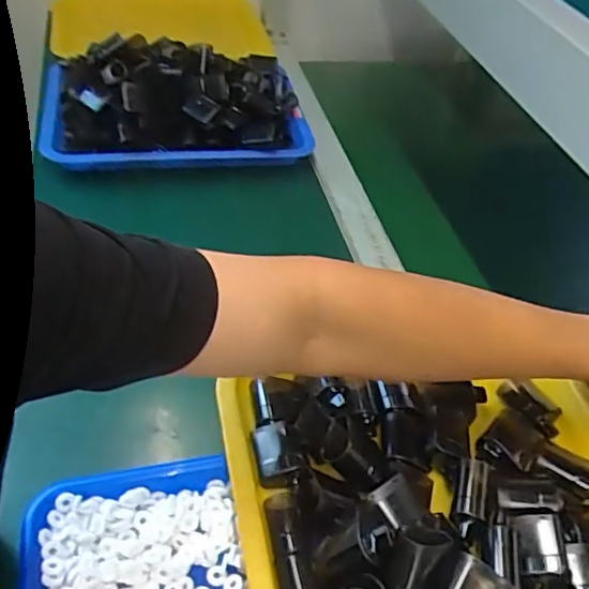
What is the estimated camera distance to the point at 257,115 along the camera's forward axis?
782mm

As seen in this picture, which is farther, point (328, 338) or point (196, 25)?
point (196, 25)

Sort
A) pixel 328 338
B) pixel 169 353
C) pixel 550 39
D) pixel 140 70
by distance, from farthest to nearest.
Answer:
1. pixel 140 70
2. pixel 550 39
3. pixel 328 338
4. pixel 169 353

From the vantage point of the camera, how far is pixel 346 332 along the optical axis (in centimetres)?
37.8

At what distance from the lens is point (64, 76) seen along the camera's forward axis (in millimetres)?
822

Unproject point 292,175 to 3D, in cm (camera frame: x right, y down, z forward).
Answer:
(-0.2, -14.9, 77.0)

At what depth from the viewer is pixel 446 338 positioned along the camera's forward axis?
0.40 m

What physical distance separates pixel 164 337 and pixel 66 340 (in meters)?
0.06

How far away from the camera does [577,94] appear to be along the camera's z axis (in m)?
0.66

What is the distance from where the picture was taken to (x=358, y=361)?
390 millimetres

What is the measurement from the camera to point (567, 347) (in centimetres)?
42.7

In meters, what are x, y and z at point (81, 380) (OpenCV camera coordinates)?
(-0.119, 0.048, 0.345)

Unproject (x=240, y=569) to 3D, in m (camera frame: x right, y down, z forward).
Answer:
(-0.037, 0.188, 0.422)

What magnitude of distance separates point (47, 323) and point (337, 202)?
0.48 meters

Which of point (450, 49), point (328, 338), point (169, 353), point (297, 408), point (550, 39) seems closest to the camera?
point (169, 353)

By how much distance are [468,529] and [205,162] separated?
0.51m

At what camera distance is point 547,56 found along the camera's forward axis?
1.981ft

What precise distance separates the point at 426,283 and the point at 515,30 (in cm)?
32.7

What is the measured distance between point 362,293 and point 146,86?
50.6cm

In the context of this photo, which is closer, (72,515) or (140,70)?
(72,515)

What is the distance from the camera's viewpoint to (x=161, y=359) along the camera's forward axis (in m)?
0.33

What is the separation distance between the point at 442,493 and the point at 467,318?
0.478ft
